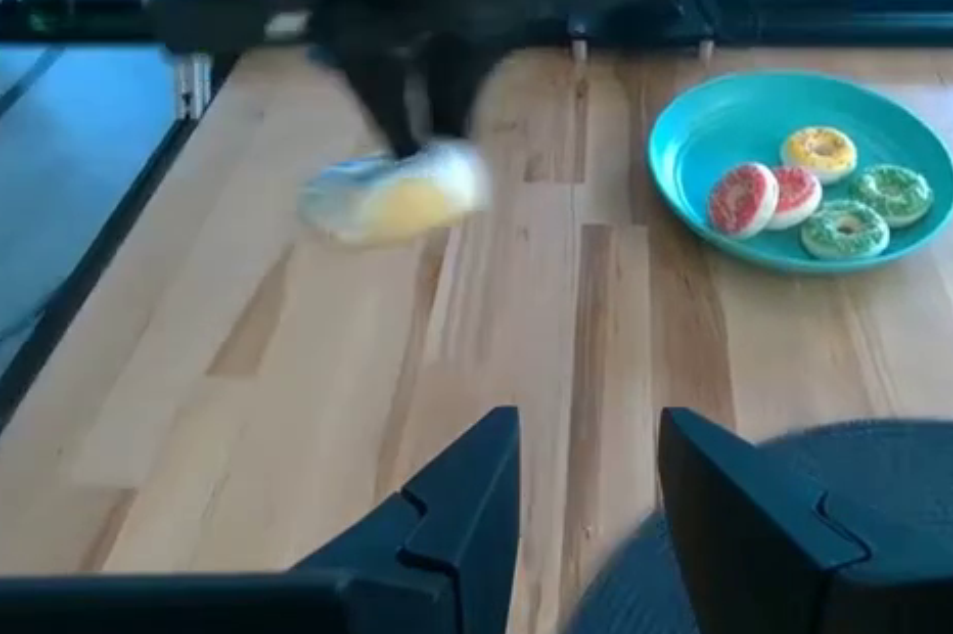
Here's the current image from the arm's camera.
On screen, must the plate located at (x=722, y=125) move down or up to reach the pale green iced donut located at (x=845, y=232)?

down

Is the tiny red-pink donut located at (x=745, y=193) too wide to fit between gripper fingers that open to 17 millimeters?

yep

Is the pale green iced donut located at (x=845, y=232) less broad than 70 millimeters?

yep

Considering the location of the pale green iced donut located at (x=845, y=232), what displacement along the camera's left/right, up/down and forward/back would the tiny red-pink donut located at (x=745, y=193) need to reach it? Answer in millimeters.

right 62 millimeters, down 24 millimeters, back 0 millimeters

